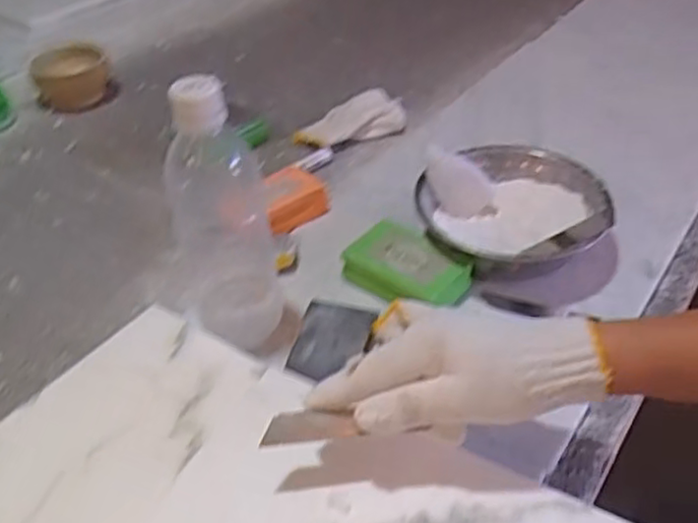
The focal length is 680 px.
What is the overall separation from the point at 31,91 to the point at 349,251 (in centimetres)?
52.0

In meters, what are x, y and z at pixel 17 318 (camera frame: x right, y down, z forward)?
(-0.279, 0.048, 0.583)

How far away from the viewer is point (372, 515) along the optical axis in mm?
385

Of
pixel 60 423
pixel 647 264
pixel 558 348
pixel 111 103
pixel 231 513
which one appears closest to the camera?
pixel 558 348

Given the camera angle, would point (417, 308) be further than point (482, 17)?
No

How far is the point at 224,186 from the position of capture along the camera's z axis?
0.46 metres

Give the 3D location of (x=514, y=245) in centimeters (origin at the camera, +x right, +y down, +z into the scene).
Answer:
(14.3, -1.4, 58.5)

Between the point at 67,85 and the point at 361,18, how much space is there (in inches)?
20.02

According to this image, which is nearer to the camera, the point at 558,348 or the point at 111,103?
the point at 558,348

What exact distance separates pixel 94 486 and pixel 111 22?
2.668 feet

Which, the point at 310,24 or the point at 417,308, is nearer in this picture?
the point at 417,308

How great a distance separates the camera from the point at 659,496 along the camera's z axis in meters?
1.04

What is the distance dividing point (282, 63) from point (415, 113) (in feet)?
0.77

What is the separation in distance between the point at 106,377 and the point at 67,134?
0.43m

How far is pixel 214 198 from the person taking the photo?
46.6cm

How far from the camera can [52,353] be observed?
551 mm

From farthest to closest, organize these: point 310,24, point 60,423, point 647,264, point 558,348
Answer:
point 310,24 > point 647,264 > point 60,423 > point 558,348

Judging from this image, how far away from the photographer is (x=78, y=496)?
1.353ft

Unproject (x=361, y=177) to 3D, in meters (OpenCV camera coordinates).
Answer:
(0.014, -0.088, 0.707)

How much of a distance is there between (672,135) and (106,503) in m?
0.69

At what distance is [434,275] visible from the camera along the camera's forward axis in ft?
1.78

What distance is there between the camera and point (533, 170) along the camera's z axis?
0.63 m

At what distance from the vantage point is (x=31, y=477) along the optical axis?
0.42 meters
